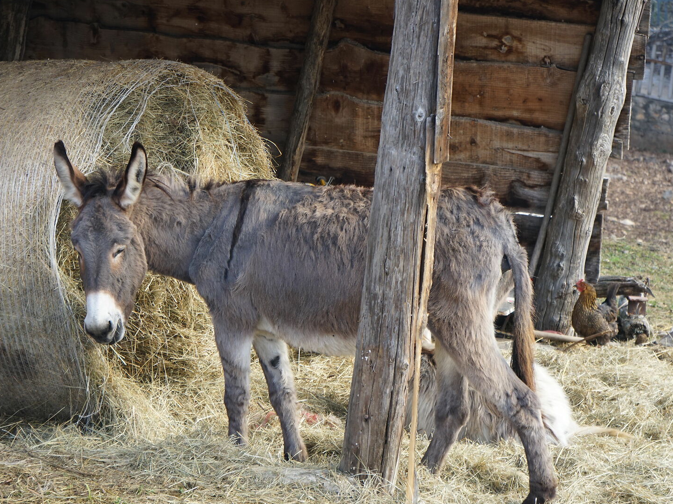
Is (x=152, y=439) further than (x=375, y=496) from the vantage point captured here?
Yes

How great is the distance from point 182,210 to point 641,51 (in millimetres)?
3516

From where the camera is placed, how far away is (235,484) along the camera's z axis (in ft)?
13.9

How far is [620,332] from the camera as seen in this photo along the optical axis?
716 centimetres

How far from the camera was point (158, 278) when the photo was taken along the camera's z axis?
220 inches

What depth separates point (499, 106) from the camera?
685 centimetres

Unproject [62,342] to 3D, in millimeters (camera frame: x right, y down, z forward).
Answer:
(-1415, 472, 4726)

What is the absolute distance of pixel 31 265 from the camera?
463 cm

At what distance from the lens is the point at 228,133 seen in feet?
19.0

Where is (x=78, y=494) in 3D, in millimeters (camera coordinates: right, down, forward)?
(-1144, 1078, 4096)

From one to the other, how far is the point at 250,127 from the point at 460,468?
2.56 metres

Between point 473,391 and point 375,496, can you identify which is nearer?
point 375,496

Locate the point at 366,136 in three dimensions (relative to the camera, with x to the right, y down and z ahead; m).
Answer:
(0.23, -0.90, 7.20)

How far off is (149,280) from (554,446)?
2.46 m

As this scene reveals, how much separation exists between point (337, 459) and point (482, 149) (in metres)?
2.96

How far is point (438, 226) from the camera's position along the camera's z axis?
439 cm

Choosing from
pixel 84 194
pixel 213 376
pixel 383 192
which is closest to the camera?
pixel 383 192

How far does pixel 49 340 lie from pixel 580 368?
11.8 feet

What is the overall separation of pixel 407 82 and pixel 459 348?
1.29 metres

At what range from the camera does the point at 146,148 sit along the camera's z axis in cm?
531

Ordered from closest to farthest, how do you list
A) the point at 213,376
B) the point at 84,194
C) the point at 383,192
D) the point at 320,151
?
the point at 383,192
the point at 84,194
the point at 213,376
the point at 320,151

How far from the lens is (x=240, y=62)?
23.8ft

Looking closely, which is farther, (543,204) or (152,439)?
(543,204)
